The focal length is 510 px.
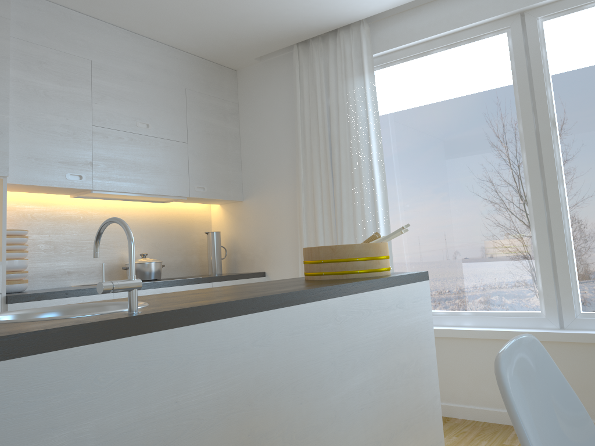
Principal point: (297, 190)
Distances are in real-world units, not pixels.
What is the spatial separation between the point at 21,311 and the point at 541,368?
4.11 feet

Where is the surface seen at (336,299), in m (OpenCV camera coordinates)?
(0.13, 0.35, 1.66)

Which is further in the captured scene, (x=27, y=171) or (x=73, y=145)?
(x=73, y=145)

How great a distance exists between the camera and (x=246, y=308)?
1314 millimetres

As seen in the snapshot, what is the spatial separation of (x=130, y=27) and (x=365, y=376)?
9.50ft

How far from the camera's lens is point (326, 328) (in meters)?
1.60

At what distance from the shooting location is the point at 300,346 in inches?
58.2

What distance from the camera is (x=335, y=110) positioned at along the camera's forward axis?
3786mm

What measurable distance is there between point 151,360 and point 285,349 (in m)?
0.45

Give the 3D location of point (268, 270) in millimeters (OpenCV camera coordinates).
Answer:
(-232, 644, 4147)

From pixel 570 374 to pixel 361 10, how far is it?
2.59 meters

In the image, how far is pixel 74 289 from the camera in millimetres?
2858

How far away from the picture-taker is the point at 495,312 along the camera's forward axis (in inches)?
125

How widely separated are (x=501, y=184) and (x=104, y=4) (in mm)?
2738

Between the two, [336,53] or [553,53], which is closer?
[553,53]

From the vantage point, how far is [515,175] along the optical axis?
317 centimetres

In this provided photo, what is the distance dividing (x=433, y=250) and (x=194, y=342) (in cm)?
255

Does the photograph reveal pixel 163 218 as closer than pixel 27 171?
No

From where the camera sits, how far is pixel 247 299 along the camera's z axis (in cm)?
132

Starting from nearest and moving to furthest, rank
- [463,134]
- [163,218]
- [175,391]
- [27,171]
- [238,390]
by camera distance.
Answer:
[175,391] < [238,390] < [27,171] < [463,134] < [163,218]

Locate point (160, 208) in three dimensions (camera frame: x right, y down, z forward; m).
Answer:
(-1.10, 0.15, 4.13)

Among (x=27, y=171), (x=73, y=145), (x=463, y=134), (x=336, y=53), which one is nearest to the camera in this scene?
(x=27, y=171)

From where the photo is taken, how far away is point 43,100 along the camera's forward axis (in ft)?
10.00
